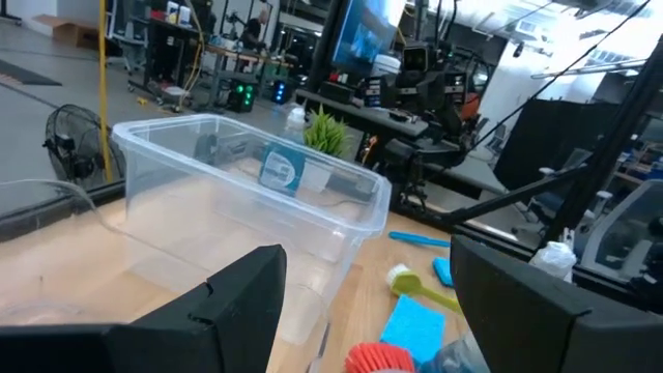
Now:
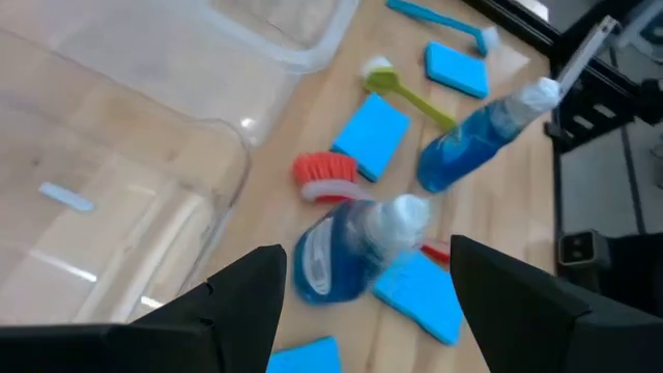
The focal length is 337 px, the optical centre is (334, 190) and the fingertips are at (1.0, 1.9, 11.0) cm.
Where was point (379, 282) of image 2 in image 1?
out of view
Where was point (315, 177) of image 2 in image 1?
[374, 368]
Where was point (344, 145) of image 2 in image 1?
[391, 340]
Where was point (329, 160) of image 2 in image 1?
[384, 350]
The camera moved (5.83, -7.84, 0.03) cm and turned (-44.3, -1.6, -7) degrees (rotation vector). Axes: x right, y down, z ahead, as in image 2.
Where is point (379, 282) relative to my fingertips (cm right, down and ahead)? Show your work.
Same point in image 1: out of view, so can't triangulate
Depth ≈ 32.2 cm
Right of the camera = (x − centre x) × depth / focal length = (379 − 334) × 32.2 / 337 = 4.3 cm
Down from the camera = (y − centre y) × depth / focal length = (282 − 190) × 32.2 / 337 = 8.8 cm
Offset = (right, down, depth) − fingertips = (4.3, 8.8, 32.2) − (1.0, 1.9, 11.0) = (3.3, 6.9, 21.2) cm
Between the fingers? no
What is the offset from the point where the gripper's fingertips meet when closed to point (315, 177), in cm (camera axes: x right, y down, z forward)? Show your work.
Same point in image 1: (374, 368)
Lens distortion: small
Without the rotation = (374, 368) rotated by (44.3, 1.6, 7) degrees = (376, 95)
Parallax in y = 95 − 177 = -82 px
Pixels from centre = 95 − 190 = -95 px
Depth = (focal length × move down − pixels from centre × move ahead) / parallax = (337 × (-7.84) − (-95) × 0.03) / (-82) = (-2642.08 − (-2.85)) / (-82) = -2639.23 / (-82) = 32.2 cm
Right of the camera = (x − centre x) × depth / focal length = (315 − 334) × 32.2 / 337 = -1.8 cm
Down from the camera = (y − centre y) × depth / focal length = (177 − 190) × 32.2 / 337 = -1.2 cm
Offset = (right, down, depth) − fingertips = (-1.8, -1.2, 32.2) − (1.0, 1.9, 11.0) = (-2.8, -3.1, 21.2) cm
Between the fingers? no
